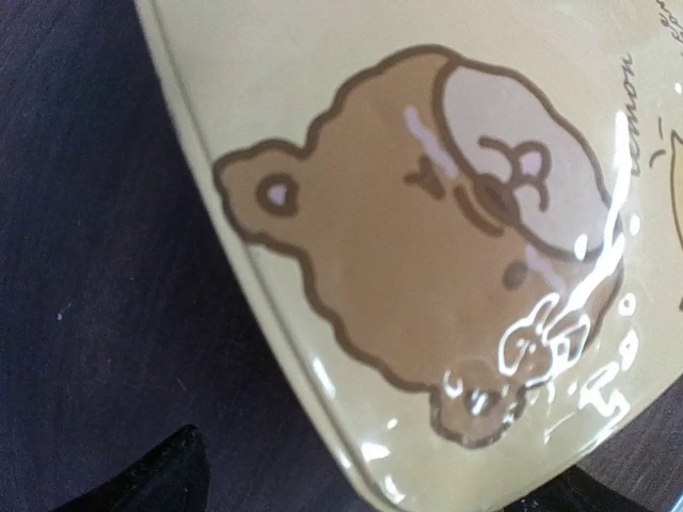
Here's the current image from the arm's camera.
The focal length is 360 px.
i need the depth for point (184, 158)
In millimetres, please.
105 millimetres

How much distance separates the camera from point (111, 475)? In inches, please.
4.5 inches

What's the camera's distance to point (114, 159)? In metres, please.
0.103 metres

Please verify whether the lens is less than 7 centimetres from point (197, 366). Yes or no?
No

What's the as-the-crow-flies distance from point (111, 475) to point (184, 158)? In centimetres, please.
13.7 centimetres

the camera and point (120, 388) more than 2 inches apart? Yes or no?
Yes

